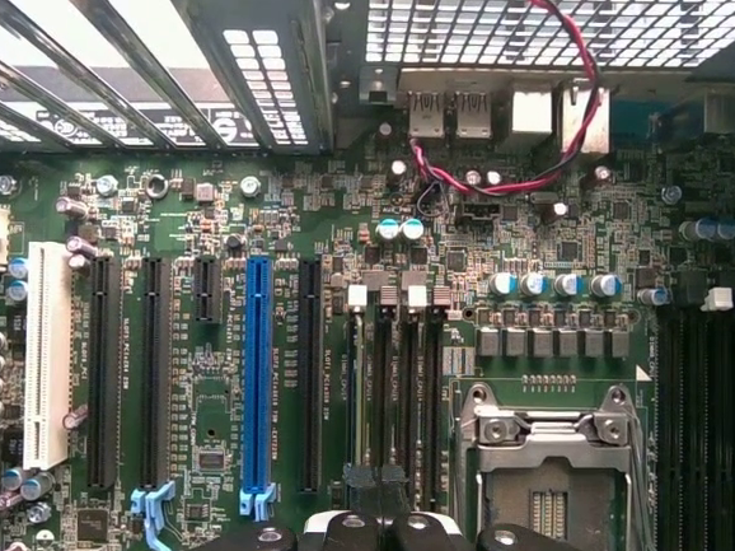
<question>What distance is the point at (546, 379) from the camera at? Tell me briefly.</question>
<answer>Maybe 202 millimetres.</answer>
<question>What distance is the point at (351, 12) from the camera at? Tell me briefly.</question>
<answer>Maybe 137 millimetres.</answer>
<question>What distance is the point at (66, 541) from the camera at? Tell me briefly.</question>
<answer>Maybe 193 millimetres.</answer>
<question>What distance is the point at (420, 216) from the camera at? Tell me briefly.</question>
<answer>Maybe 204 millimetres.</answer>
